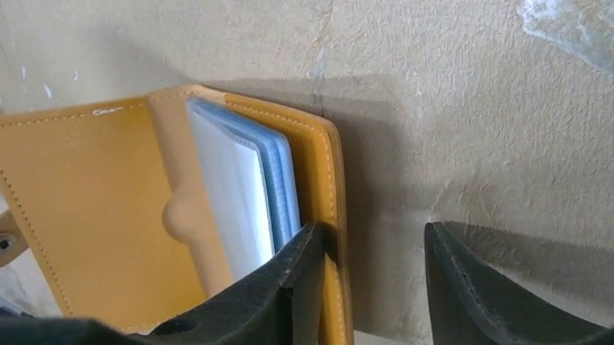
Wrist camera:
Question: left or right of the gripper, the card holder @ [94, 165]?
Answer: left

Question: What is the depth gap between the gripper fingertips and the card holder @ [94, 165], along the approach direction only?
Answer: 0.038 metres

